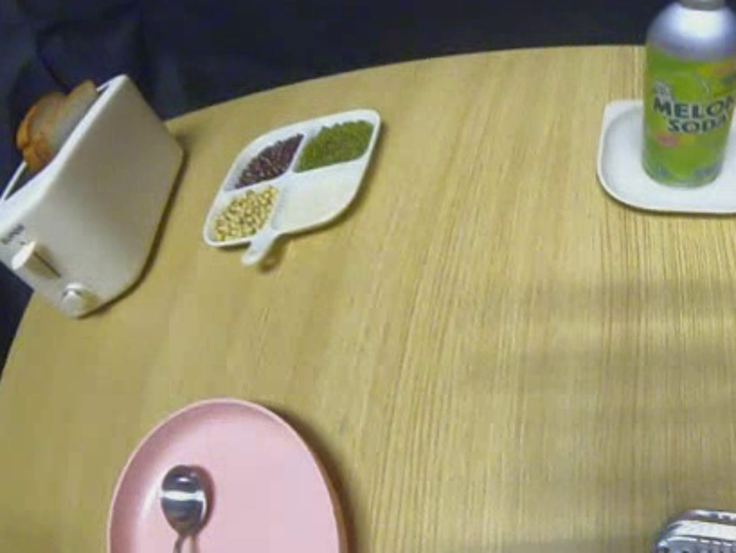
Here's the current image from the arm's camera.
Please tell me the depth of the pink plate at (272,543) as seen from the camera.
34.0 centimetres
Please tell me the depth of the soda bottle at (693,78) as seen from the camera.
29.8 centimetres
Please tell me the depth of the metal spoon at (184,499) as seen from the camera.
37.6 centimetres
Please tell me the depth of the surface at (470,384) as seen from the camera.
35.6 centimetres
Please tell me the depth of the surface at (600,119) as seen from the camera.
48.0 centimetres
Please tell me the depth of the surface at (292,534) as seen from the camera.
33.7 centimetres
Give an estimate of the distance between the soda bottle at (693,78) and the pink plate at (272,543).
40.8 centimetres
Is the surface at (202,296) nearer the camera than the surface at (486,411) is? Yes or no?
No
